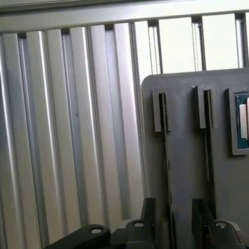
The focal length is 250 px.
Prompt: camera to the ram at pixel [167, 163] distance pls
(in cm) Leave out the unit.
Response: 22.1

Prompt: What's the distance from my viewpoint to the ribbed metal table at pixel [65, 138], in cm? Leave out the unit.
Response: 24.7

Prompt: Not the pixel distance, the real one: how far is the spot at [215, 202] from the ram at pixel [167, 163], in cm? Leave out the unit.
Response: 5.5

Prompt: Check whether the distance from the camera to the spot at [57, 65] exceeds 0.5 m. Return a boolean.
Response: false

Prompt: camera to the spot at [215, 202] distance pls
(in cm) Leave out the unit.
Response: 21.1

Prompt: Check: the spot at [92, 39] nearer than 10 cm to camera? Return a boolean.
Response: false

